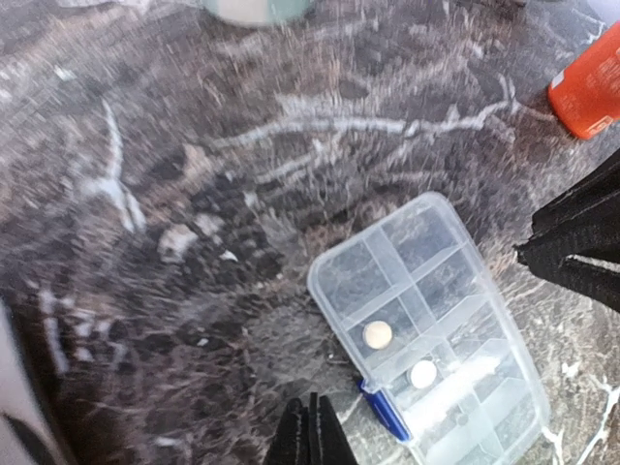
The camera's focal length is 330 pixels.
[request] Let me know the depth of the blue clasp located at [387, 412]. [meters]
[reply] 0.104 meters.
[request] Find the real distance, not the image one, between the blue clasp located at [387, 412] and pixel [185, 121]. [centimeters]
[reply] 14.7 centimeters.
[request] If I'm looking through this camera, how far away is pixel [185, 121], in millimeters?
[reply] 140 millimeters.
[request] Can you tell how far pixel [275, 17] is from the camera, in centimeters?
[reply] 15.7 centimeters.
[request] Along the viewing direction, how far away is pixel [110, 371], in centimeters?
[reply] 11.1 centimeters.
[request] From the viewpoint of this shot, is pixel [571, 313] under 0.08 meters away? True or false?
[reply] False.
